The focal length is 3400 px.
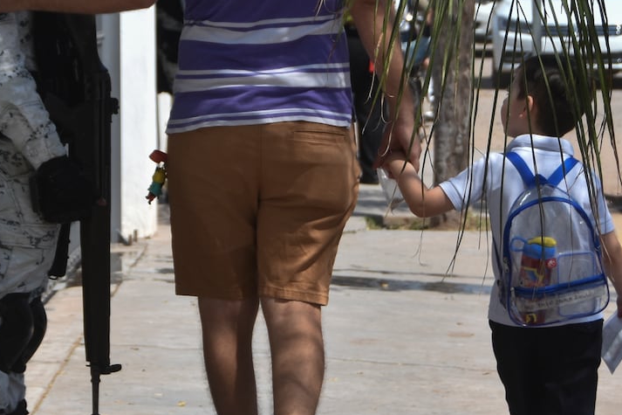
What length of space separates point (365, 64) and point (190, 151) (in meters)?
2.94

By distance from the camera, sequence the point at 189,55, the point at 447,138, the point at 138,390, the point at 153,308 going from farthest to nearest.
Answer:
the point at 447,138
the point at 153,308
the point at 138,390
the point at 189,55

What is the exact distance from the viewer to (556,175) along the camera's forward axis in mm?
8968

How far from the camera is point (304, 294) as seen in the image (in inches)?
333

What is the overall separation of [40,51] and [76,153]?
0.31m

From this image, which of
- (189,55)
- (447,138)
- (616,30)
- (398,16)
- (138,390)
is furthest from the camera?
(447,138)

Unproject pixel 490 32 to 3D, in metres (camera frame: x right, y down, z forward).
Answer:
(0.28, -0.27, 5.26)

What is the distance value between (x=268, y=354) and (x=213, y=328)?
19.4 ft

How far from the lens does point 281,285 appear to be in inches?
331

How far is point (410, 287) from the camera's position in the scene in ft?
58.7

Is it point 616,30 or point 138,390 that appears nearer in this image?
point 616,30

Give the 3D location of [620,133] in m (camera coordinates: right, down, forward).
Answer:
(3.63, -0.87, 39.93)

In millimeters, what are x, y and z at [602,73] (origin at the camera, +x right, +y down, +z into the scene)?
(484, -222, 5649)

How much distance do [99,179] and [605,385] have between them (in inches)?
212

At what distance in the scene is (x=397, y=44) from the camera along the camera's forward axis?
5973 millimetres

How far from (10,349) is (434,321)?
7572mm

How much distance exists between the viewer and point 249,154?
837 centimetres

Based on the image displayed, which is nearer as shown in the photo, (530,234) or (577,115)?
(577,115)

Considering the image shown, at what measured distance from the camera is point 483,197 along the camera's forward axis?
25.6 ft

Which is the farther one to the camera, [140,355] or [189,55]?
[140,355]

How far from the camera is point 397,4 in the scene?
5983mm

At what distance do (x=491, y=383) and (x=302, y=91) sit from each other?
5.43 m

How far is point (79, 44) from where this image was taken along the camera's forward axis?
8.76 metres
